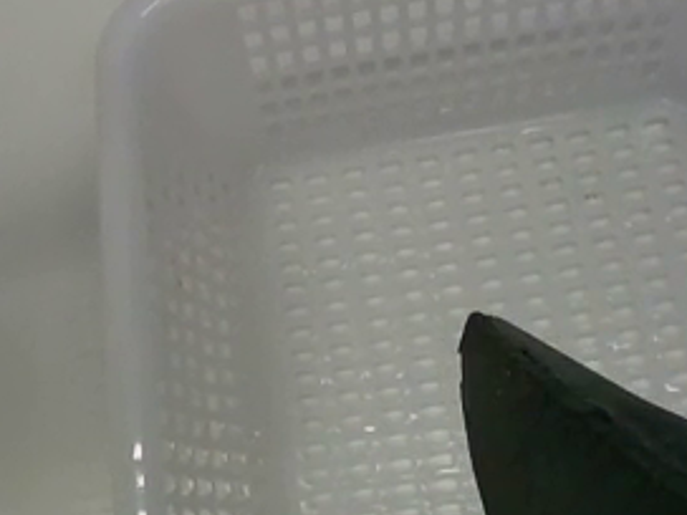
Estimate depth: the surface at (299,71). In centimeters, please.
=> I'd say 38.9 centimetres.
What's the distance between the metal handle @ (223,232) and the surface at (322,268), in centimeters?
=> I can't answer that: there isn't a metal handle in the photo.
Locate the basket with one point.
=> (150,34)
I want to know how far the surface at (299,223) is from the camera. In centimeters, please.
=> Depth: 42.5 centimetres.
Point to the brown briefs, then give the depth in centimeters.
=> I can't find the brown briefs in this picture.
